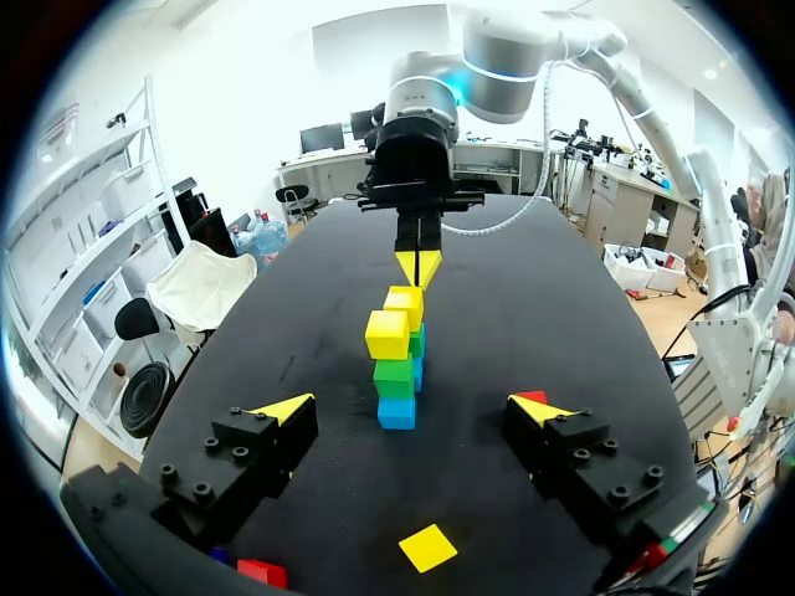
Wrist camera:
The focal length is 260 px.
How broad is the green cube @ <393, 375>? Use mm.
31 mm

